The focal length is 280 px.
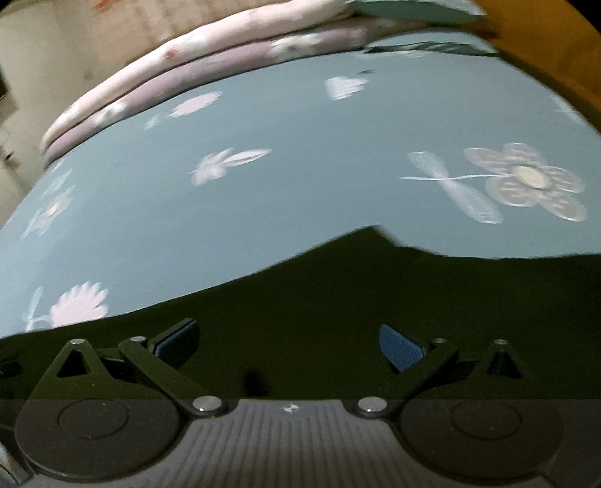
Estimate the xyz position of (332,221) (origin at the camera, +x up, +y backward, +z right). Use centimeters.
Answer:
(3.4, -25.8, 3.8)

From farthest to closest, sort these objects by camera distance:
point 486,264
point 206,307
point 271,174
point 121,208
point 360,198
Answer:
point 121,208, point 271,174, point 360,198, point 206,307, point 486,264

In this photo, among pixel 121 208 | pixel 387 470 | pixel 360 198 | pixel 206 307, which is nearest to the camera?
pixel 387 470

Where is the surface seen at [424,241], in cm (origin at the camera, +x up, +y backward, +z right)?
(1.5, -21.9, 11.3)

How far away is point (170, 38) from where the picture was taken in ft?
5.646

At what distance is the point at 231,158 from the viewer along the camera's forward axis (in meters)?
0.379

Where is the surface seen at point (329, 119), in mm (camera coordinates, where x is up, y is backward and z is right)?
(210, -383, 57)

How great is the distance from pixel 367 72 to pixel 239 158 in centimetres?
37.8

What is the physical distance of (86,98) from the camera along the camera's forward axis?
0.846 meters

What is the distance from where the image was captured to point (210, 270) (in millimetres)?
258

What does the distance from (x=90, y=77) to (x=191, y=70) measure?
6.698 feet

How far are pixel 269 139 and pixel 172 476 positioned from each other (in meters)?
0.413

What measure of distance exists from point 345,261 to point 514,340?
134mm

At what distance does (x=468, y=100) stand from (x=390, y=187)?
30.2 centimetres

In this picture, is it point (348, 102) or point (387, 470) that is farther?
point (348, 102)

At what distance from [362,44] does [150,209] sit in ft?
2.562

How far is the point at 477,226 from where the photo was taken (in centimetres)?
21.3

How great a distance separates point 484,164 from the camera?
0.257m

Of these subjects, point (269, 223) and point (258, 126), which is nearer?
point (269, 223)

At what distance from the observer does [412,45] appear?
57.7cm

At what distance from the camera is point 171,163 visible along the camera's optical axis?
42.9 cm

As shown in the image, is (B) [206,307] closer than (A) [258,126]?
Yes

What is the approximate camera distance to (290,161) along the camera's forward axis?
33.4cm
